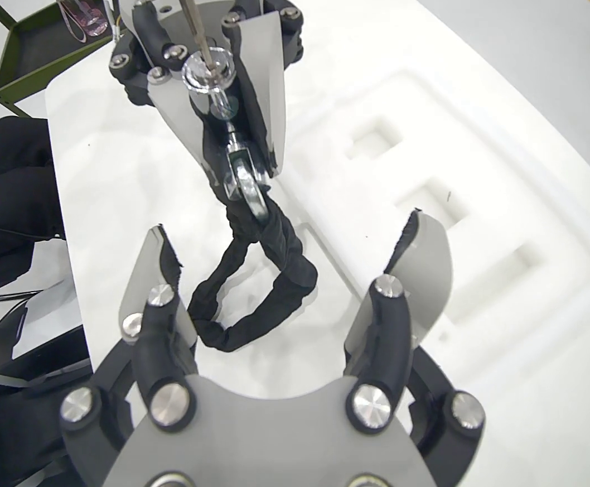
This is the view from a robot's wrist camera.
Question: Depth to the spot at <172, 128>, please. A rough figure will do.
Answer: 97 millimeters

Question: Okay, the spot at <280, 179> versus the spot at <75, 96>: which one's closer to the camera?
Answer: the spot at <280, 179>

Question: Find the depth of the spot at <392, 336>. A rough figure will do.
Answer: 72 millimeters

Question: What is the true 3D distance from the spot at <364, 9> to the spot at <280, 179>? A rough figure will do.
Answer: 297 millimeters

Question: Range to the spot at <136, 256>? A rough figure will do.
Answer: 322 millimeters

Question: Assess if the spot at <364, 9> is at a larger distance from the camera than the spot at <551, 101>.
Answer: no

